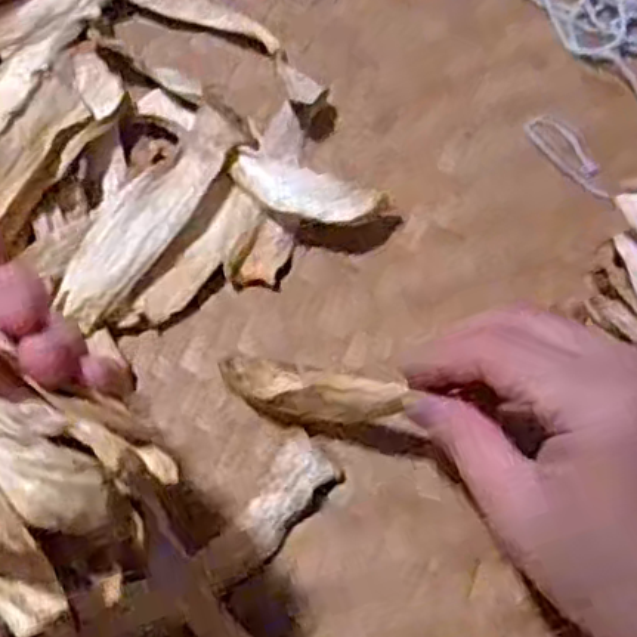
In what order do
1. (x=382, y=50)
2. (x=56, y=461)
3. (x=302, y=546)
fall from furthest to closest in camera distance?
(x=382, y=50) → (x=302, y=546) → (x=56, y=461)

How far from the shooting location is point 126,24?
1.439ft

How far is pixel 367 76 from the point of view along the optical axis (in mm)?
452

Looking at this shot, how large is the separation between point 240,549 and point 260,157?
0.166 meters

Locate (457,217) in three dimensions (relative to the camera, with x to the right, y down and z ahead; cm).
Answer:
(6.2, -4.6, 42.7)

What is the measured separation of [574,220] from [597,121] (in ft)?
0.181

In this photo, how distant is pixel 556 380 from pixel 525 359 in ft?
0.041

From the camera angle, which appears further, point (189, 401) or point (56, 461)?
point (189, 401)

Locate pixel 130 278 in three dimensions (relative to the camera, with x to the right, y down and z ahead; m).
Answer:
(-0.078, -0.017, 0.384)

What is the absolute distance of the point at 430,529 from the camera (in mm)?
374

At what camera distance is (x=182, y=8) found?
43.8cm

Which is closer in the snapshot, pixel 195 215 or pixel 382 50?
pixel 195 215

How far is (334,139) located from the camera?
43.9 cm

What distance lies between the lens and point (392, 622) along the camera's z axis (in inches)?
14.31

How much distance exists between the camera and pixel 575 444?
0.939 ft

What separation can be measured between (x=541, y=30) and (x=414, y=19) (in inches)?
2.37

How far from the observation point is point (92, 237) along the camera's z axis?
0.382m

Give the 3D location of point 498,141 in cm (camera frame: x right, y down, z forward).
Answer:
(8.3, -8.3, 44.1)

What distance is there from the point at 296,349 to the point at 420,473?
0.070 metres

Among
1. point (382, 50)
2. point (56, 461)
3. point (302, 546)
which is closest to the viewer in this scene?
point (56, 461)

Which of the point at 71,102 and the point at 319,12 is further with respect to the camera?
the point at 319,12

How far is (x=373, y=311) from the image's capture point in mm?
410

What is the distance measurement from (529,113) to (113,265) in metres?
0.208
